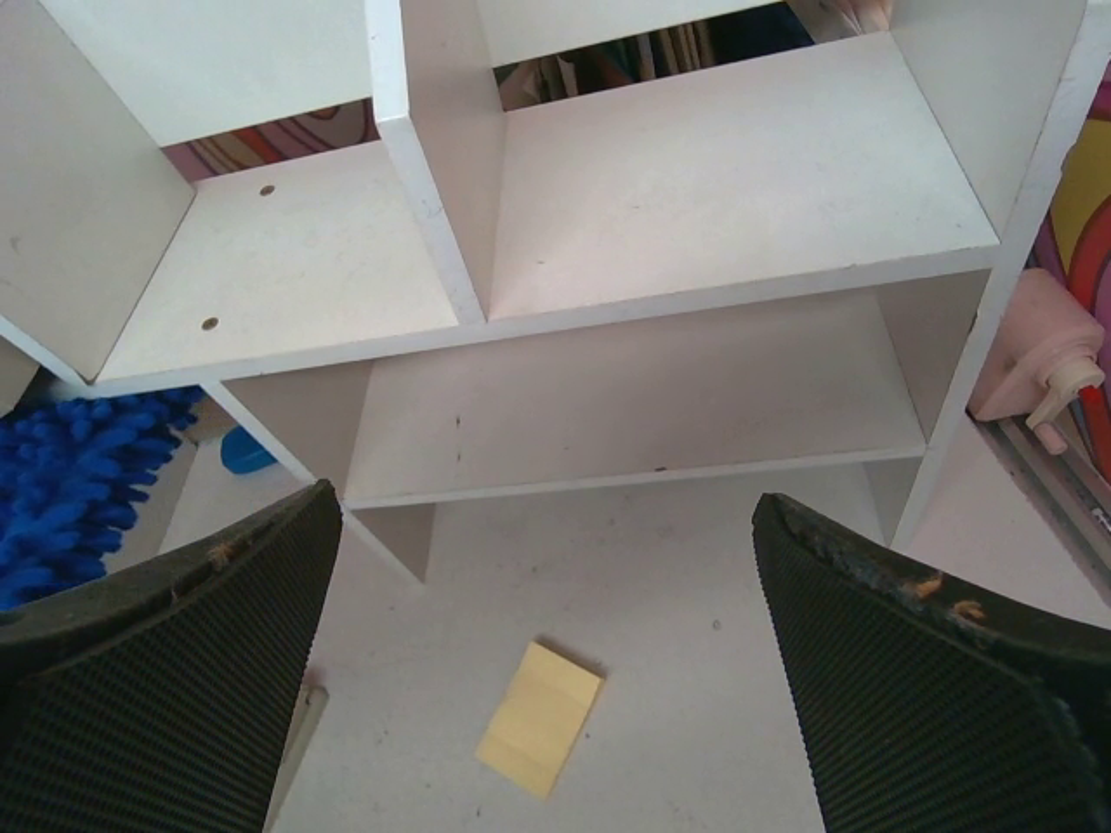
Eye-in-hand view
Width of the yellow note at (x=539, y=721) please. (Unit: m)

0.050 m.

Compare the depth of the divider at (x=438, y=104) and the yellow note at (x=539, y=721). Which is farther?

The yellow note.

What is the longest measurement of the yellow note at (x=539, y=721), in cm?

7.4 cm.

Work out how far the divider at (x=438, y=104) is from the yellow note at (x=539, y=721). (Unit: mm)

344 mm.

